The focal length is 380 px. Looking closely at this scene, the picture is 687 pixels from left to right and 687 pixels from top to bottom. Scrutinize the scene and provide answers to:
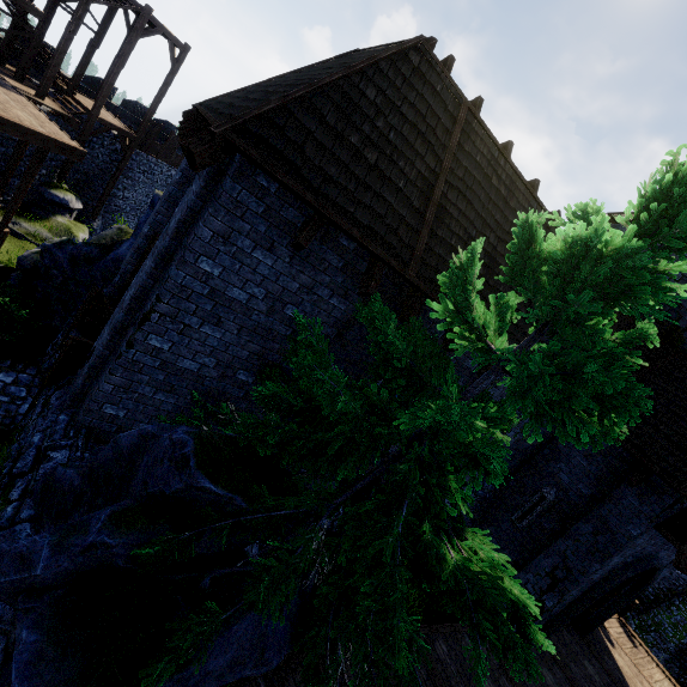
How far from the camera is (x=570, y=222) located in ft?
16.1

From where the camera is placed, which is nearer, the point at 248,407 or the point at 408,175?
the point at 408,175

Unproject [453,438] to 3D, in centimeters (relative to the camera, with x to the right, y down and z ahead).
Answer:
(103, 89, 366)

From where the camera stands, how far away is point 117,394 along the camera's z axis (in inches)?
244

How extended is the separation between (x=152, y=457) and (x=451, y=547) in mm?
3458

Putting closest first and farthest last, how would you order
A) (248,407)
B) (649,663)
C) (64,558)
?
(64,558) < (248,407) < (649,663)

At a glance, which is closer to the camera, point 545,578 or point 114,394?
point 114,394

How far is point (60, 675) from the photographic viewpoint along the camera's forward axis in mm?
3353

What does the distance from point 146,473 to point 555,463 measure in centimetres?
1182

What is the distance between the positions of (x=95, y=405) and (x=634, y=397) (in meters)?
7.15

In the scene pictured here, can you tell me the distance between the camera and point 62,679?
335cm

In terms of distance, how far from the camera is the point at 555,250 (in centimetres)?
399

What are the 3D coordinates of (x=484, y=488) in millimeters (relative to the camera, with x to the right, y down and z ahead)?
(4362, 4494, 12160)

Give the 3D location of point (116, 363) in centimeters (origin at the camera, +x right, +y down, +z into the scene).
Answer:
(-355, 30, 594)

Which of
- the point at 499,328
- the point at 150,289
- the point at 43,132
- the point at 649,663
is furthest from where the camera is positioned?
the point at 649,663

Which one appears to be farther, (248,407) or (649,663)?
(649,663)

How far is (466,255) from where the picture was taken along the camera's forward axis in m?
4.75

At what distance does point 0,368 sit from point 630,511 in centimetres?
1586

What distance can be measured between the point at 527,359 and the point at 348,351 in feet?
12.2

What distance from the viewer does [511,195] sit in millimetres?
8215

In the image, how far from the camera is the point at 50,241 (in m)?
10.5

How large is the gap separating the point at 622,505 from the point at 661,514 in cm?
77

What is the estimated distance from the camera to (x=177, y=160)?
27699mm
